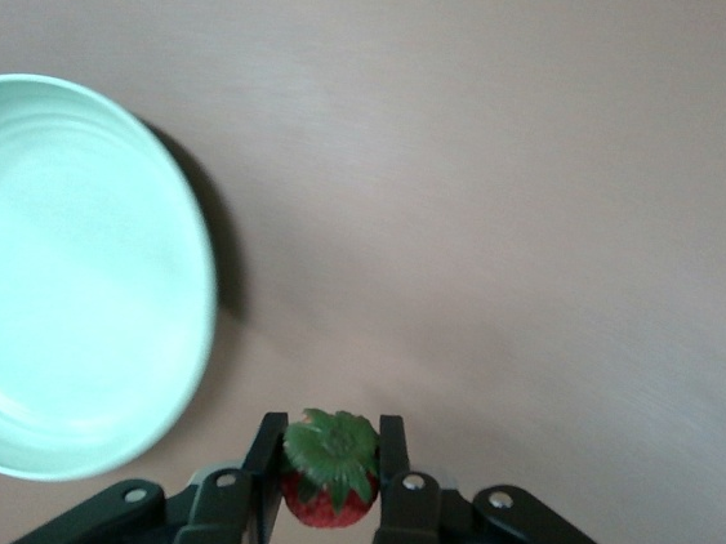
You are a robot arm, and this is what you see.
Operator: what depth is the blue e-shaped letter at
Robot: No blue e-shaped letter in view
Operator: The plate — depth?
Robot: 265 millimetres
